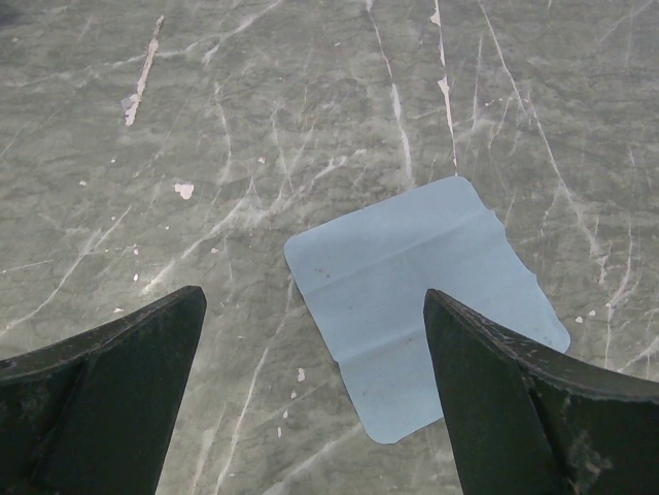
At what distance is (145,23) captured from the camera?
12.08 inches

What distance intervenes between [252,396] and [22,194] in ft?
0.62

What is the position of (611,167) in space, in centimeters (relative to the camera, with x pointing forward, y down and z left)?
(29.4, -6.1, -20.8)

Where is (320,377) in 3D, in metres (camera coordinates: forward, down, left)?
(0.221, 0.070, 0.004)

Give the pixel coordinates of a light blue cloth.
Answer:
(417, 309)

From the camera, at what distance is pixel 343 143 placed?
28.1cm

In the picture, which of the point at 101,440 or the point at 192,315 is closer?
the point at 101,440

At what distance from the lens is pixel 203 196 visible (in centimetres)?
25.6

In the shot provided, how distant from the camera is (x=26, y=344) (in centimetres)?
21.4

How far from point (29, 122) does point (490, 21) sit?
1.194 ft

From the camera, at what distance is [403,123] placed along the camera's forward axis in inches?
11.50

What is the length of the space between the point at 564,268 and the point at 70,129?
0.34 metres

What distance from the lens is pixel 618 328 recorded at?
24.7 centimetres

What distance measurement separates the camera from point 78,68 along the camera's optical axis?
286 mm

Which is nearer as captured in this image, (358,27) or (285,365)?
(285,365)

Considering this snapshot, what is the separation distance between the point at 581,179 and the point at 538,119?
0.06 m

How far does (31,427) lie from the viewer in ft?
0.21

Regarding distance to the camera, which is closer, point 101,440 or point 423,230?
point 101,440
